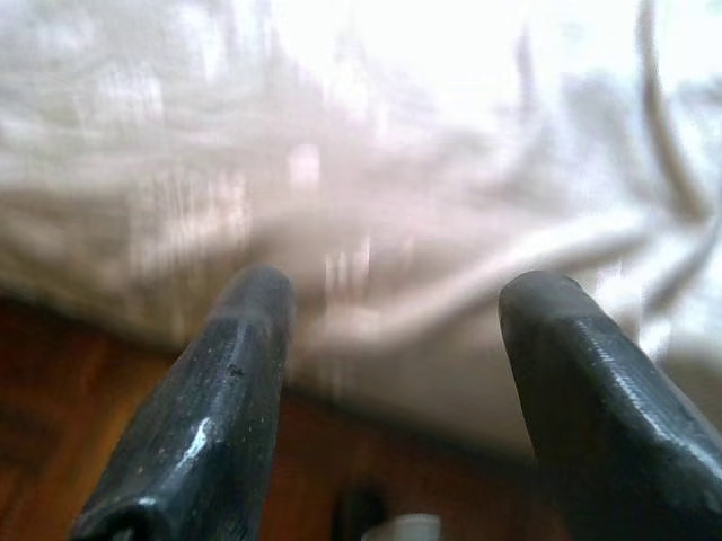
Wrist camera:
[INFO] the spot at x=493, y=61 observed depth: 31.8 cm.
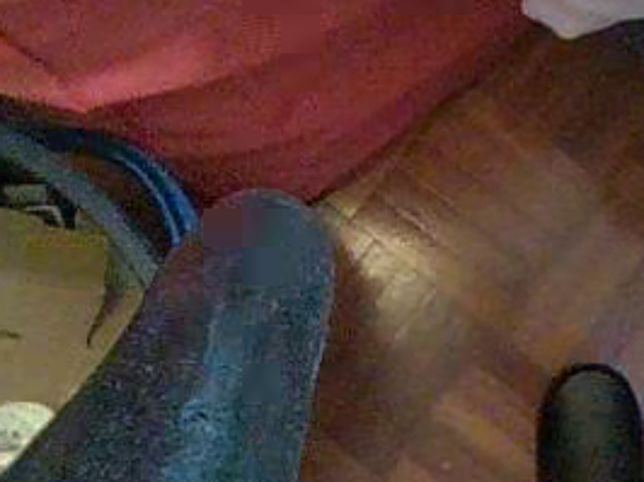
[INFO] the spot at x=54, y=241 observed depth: 48.2 cm.
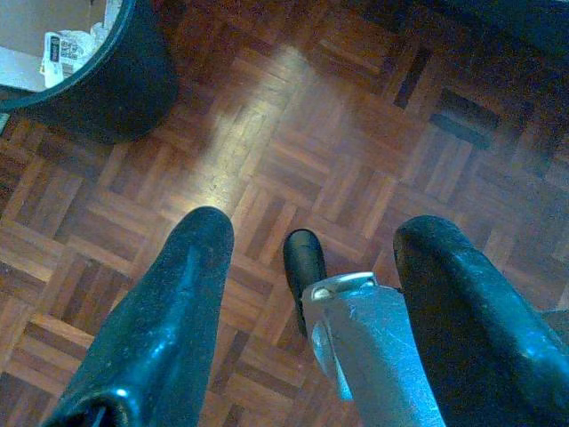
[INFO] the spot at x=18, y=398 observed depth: 63.1 cm.
